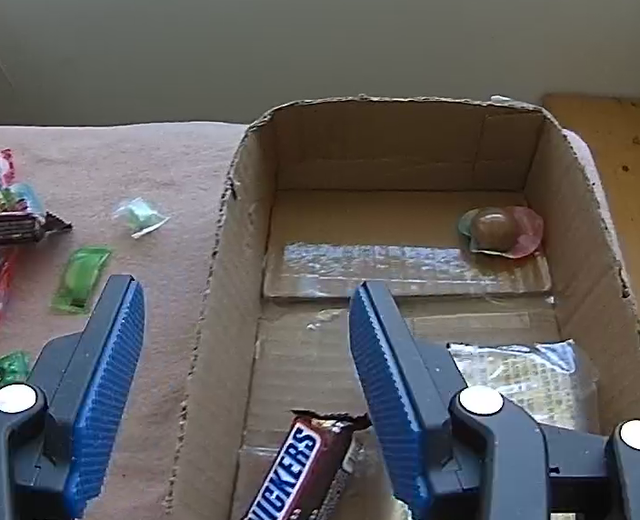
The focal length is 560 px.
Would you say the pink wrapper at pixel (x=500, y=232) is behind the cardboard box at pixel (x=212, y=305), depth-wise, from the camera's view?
Yes
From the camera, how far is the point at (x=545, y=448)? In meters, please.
0.074 meters
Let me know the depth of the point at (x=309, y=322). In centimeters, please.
28.0 centimeters
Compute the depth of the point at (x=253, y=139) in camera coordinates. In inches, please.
11.2 inches
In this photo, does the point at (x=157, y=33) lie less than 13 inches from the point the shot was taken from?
No
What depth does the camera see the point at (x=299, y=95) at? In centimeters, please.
81.7 centimeters
